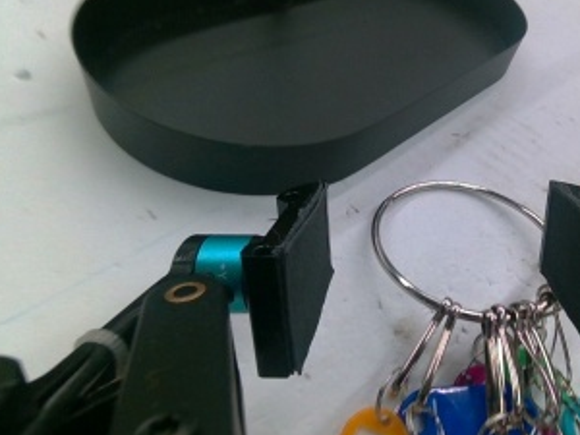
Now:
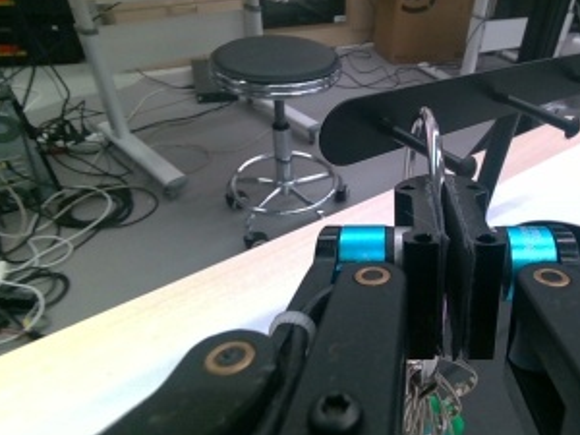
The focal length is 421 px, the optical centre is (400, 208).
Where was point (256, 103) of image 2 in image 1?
out of view
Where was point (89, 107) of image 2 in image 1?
out of view
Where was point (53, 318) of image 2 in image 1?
out of view
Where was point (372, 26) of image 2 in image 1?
out of view
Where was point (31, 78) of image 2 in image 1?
out of view
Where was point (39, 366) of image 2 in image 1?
out of view
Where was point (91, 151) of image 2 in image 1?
out of view
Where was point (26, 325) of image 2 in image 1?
out of view
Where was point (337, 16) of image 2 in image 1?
out of view
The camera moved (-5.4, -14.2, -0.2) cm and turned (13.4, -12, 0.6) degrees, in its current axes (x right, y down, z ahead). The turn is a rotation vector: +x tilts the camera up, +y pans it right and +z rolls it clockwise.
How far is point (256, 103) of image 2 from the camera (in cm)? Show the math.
Match in image 1: out of view, so can't triangulate
Depth ~ 187.5 cm
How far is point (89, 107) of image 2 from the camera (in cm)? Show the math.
Match in image 1: out of view, so can't triangulate
Depth ~ 163.8 cm
